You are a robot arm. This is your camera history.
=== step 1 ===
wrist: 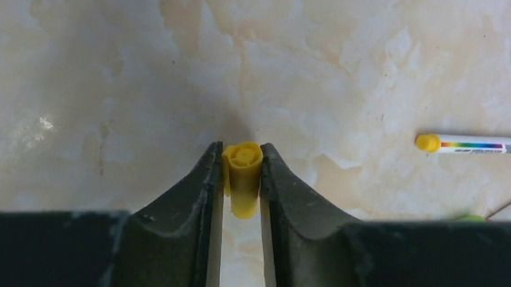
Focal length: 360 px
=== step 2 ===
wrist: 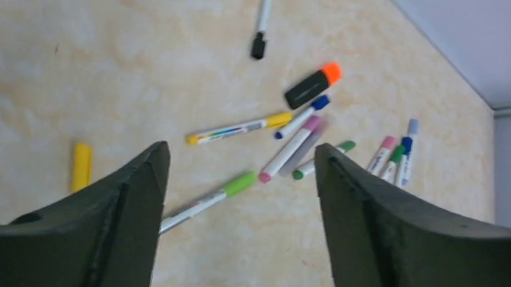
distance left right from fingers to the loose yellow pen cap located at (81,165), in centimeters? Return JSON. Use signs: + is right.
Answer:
{"right_cm": -12.9}
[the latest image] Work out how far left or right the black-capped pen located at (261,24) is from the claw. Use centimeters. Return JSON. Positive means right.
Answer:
{"right_cm": 2.1}
